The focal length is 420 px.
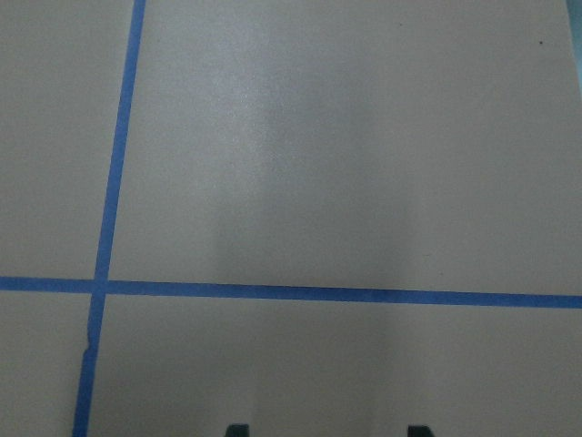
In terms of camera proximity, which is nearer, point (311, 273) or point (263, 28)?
point (311, 273)

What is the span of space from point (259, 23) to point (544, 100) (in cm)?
26.4

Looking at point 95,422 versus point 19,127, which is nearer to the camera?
point 95,422

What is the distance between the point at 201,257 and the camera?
12.68 inches

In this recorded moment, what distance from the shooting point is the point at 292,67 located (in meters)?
0.366

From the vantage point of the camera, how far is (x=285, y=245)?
329 millimetres

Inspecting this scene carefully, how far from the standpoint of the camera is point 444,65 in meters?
0.378

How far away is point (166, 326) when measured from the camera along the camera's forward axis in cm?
30.8

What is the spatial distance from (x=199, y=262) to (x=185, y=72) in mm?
163

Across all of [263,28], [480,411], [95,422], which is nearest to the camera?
[95,422]

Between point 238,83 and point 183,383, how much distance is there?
242 millimetres

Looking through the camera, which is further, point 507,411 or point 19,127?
point 19,127

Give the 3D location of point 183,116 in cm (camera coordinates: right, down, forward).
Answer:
(-9.0, -8.4, 34.8)

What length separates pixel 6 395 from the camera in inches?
11.42

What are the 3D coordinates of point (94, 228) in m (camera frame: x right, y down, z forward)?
(-0.151, 0.009, 0.321)

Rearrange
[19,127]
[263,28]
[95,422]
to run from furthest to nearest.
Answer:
[263,28]
[19,127]
[95,422]

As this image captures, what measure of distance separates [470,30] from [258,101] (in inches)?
8.27

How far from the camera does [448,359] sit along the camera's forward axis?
317 millimetres

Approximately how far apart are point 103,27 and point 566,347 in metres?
0.461

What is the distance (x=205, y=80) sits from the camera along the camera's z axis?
1.172ft

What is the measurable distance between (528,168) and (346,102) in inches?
6.52

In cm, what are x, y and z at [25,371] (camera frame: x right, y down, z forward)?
(-18.7, 10.9, 29.4)

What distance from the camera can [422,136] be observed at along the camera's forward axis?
359 millimetres
